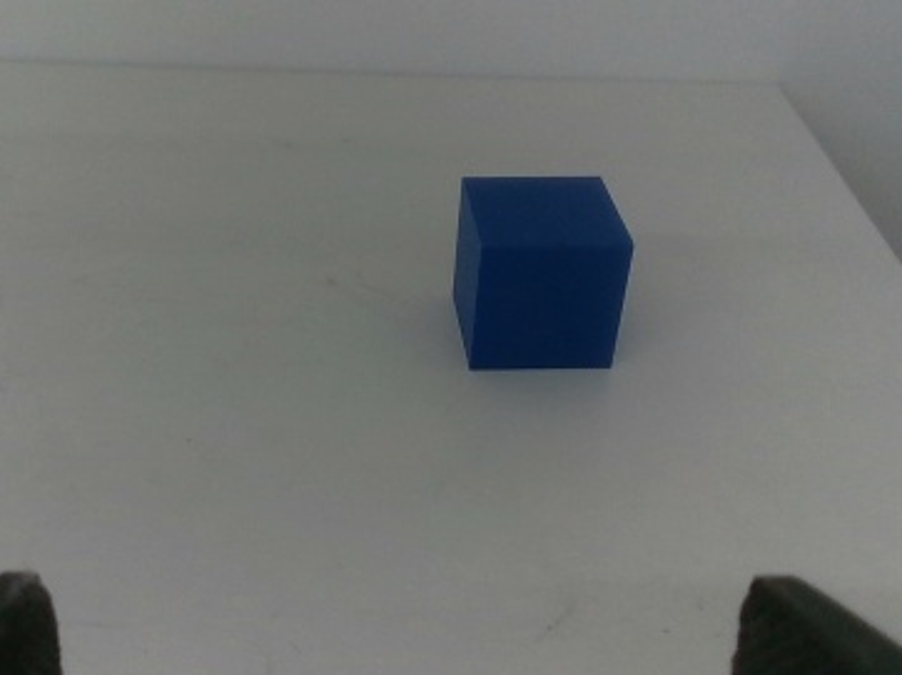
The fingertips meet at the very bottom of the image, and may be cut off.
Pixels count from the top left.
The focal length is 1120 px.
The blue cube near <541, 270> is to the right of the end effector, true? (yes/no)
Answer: Yes.
